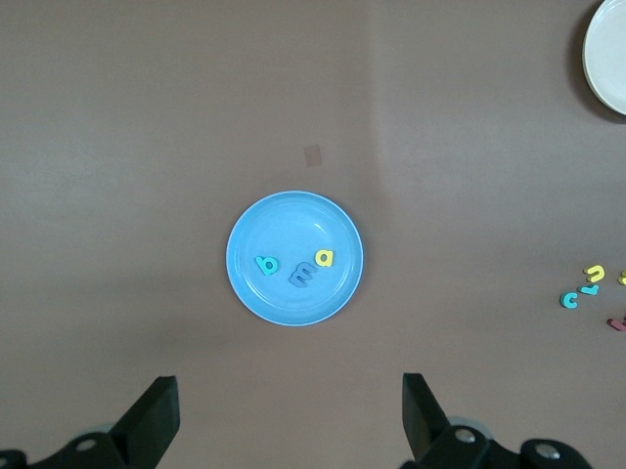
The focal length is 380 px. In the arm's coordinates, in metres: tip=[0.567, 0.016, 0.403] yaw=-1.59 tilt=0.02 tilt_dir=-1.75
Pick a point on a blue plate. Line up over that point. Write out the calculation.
Blue plate: at (294, 251)
Where the gripper would land: (303, 255)
Error right in the picture: about -0.013 m
Error up in the picture: about 0.007 m
Picture right, in the arm's axes = (cos(yaw), sin(yaw)) = (cos(-1.59), sin(-1.59)) = (-0.019, -1.000)
Picture up, in the arm's axes = (-sin(yaw), cos(yaw)) = (1.000, -0.019)
Move = error right * picture right + error up * picture up = -0.013 * (-0.019, -1.000) + 0.007 * (1.000, -0.019) = (0.007, 0.013) m
Target = tip + move = (0.567, 0.016) + (0.007, 0.013) = (0.574, 0.029) m
Length of the move = sqrt(0.007^2 + 0.013^2) = 0.015 m
Lined up before the move (within 0.02 m)? 0.015 < 0.02, so yes
